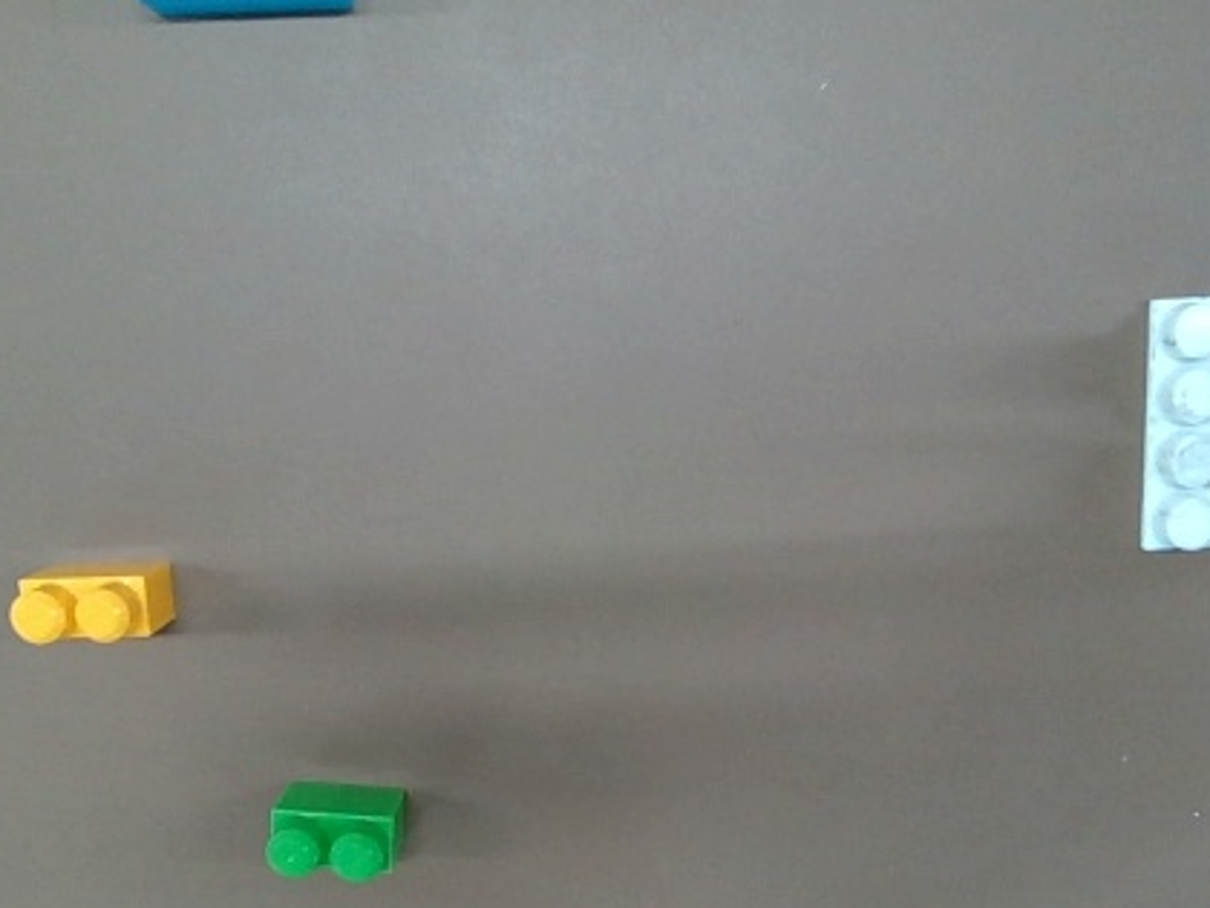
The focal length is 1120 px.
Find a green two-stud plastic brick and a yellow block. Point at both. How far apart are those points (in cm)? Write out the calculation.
Green two-stud plastic brick: pixel (347, 831), depth ≈ 56.5 cm
Yellow block: pixel (105, 603), depth ≈ 53.3 cm
Gap in the image plane ≈ 16.0 cm
Depth gap = 56.5 - 53.3 = 3.2 cm
Distance = √(gap in the image plane² + depth gap²) = √(16.0² + 3.2²) = 16.3 cm
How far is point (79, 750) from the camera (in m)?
0.598
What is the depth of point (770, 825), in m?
0.608
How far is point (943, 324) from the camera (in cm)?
55.8
